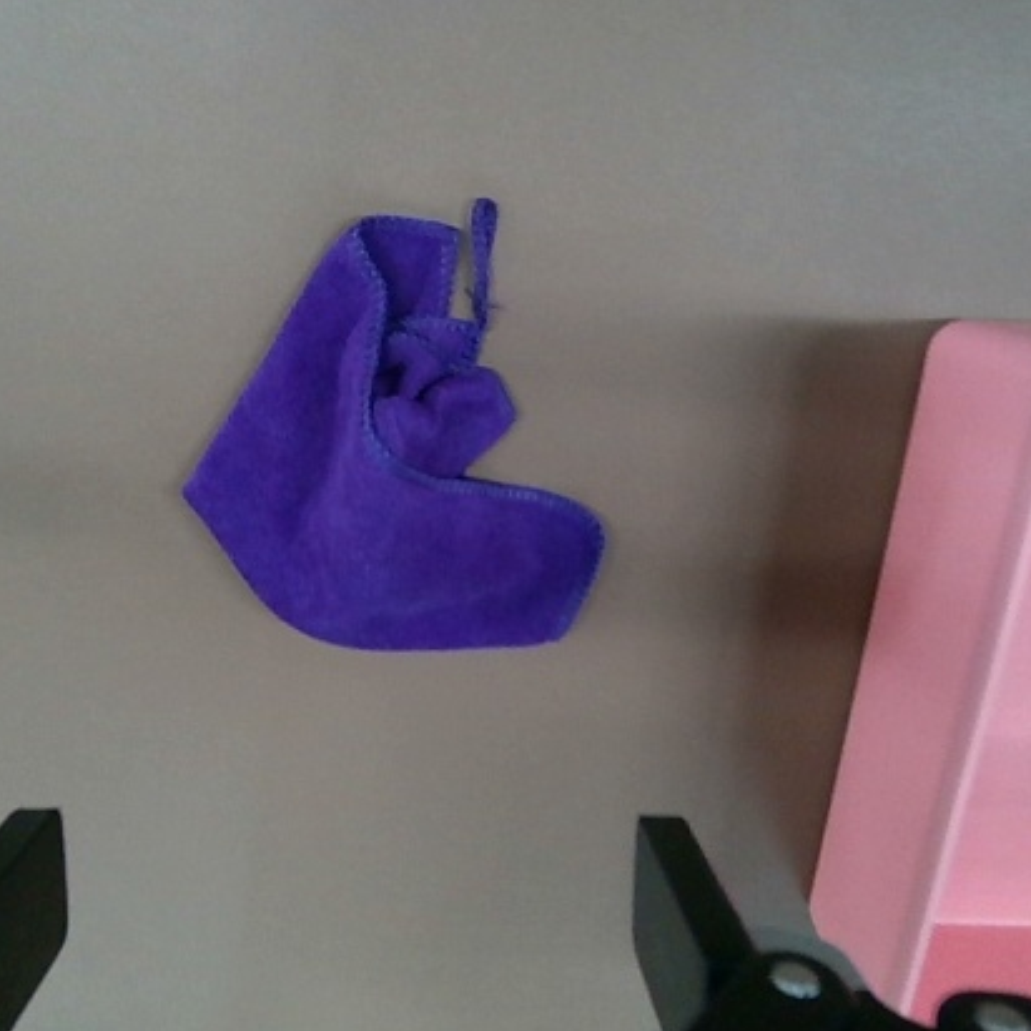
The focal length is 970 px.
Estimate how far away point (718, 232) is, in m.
0.374
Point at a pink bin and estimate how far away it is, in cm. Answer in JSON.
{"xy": [1024, 829], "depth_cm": 46.5}
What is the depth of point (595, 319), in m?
0.385
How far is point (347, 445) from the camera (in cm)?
36.7
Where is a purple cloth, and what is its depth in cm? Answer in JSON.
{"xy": [332, 492], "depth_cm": 37.8}
